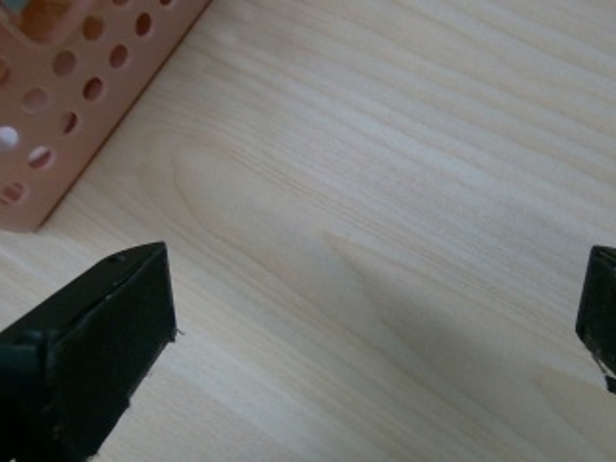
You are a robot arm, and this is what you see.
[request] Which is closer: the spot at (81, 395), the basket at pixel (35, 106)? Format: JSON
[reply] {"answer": "spot at (81, 395)"}
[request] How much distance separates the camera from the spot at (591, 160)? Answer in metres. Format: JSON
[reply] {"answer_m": 0.149}
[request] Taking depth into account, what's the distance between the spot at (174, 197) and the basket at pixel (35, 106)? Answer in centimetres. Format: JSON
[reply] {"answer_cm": 5.1}
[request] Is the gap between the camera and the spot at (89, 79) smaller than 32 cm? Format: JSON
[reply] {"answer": true}
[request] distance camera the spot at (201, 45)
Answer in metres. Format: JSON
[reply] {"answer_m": 0.178}
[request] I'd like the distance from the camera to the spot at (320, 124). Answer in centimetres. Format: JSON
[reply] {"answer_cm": 16.5}
